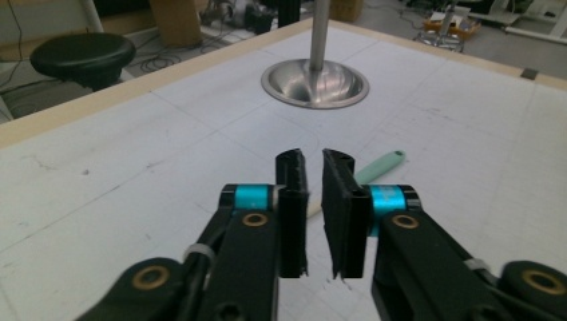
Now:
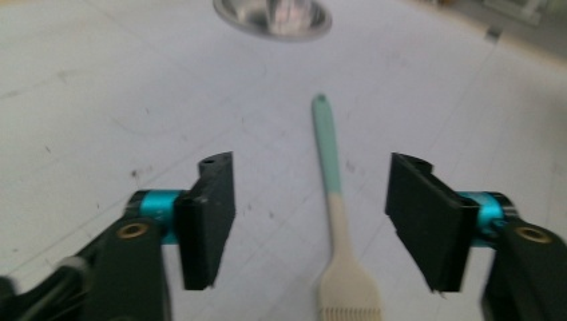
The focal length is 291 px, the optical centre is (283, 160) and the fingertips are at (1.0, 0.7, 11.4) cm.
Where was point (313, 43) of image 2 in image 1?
[354, 107]
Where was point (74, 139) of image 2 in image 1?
[167, 225]
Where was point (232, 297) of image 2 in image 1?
out of view
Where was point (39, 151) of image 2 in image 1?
[141, 239]
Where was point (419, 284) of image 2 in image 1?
out of view
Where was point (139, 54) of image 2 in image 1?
[208, 138]
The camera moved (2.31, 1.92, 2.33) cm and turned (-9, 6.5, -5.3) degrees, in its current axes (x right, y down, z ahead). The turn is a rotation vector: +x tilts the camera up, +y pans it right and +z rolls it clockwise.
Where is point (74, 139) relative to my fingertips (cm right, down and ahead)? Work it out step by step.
In image 1: (167, 225)
Lens distortion: small
With the camera's turn undone = (167, 225) rotated by (9, -6.5, 5.3) degrees = (126, 168)
Disparity in x = 126 − 74 = 52 px
Pixels from centre = 126 − 283 = -157 px
Depth = (focal length × move right − pixels from centre × move ahead) / disparity = (291 × 2.31 − (-157) × 2.33) / 52 = (672.21 − (-365.81)) / 52 = 1038.02 / 52 = 20.0 cm
Right of the camera ≈ -14.6 cm
Down from the camera ≈ -1.4 cm
From the fingertips = (right, down, depth) − fingertips = (-14.6, -1.4, 20.0) − (1.0, 0.7, 11.4) = (-15.6, -2.1, 8.6) cm
Would the fingertips close on that exact spot? no
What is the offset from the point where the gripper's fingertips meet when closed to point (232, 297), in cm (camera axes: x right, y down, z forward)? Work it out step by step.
In image 1: out of view, so can't triangulate
Depth by eye ≈ 14.6 cm
Right of the camera = (x − centre x) × depth / focal length = (232 − 283) × 14.6 / 291 = -2.6 cm
Down from the camera = (y − centre y) × depth / focal length = (297 − 160) × 14.6 / 291 = 6.9 cm
From the fingertips = (right, down, depth) − fingertips = (-2.6, 6.9, 14.6) − (1.0, 0.7, 11.4) = (-3.6, 6.2, 3.2) cm
Would the fingertips close on that exact spot? no
